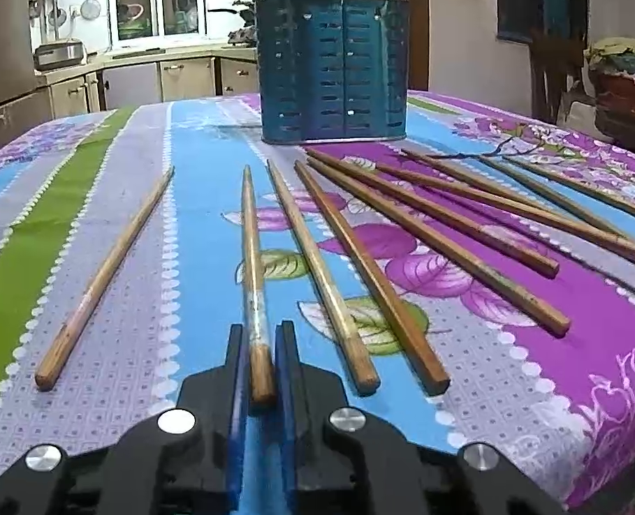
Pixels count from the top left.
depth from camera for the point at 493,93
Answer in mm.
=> 1567 millimetres
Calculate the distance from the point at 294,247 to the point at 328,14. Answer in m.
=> 0.244 metres
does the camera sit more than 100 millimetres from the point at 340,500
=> no
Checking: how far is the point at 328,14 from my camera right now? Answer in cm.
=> 33.0 centimetres
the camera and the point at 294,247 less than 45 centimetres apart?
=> yes
